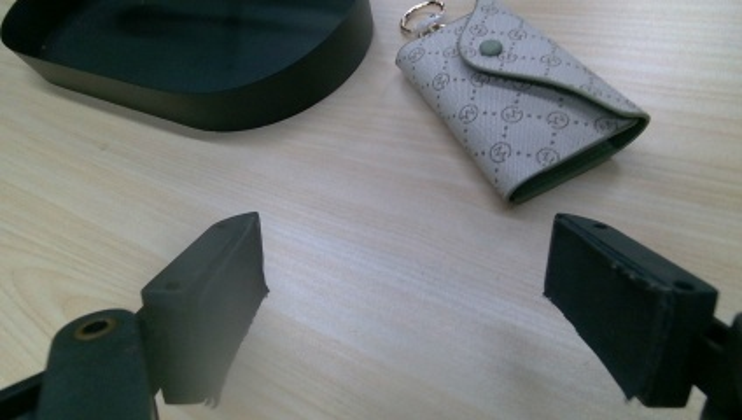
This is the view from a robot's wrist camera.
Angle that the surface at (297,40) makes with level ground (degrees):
2
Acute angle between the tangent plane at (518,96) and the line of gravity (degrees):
87
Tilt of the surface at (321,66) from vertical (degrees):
0
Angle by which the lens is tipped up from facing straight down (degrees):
32
